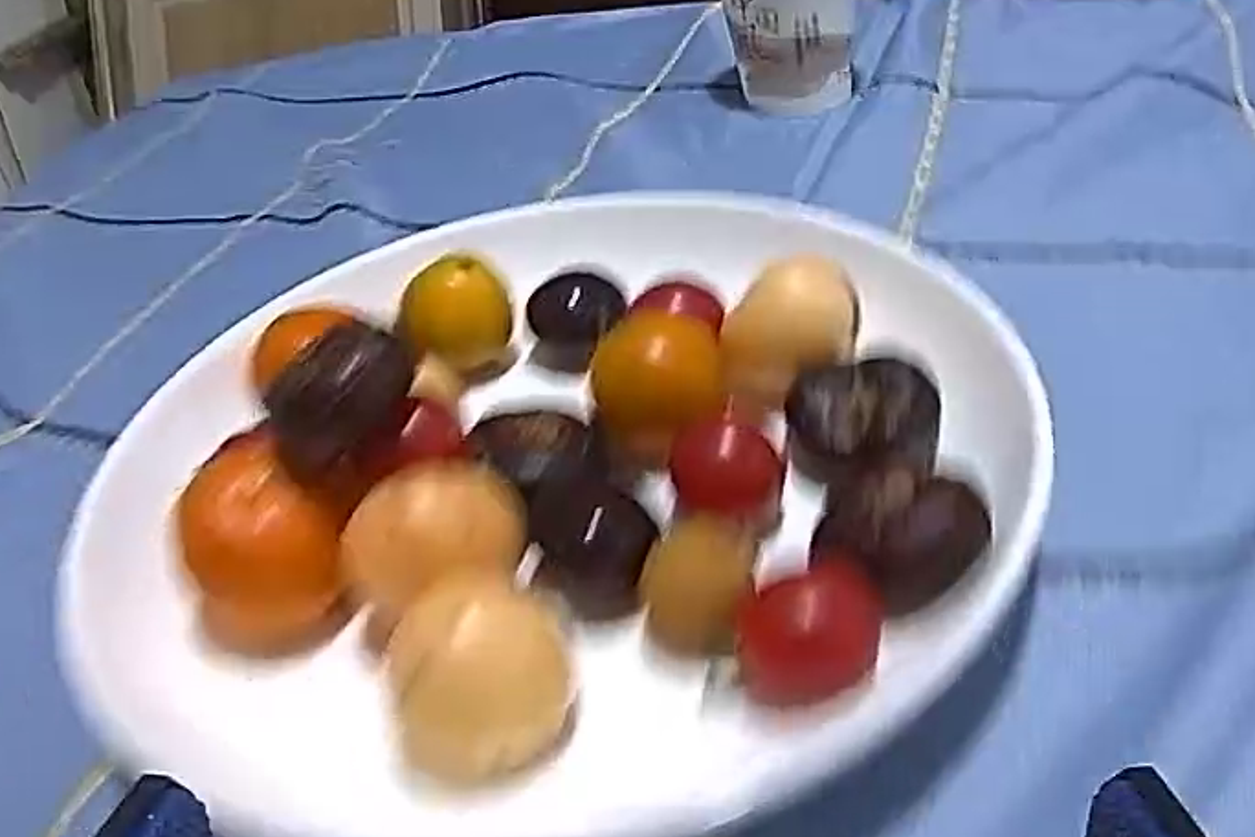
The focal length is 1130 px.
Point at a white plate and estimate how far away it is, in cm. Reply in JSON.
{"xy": [283, 747], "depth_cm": 24.6}
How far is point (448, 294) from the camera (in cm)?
33.7
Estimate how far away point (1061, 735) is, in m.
0.227
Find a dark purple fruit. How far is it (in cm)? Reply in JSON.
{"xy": [905, 524], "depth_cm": 24.1}
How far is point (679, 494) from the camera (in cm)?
27.4
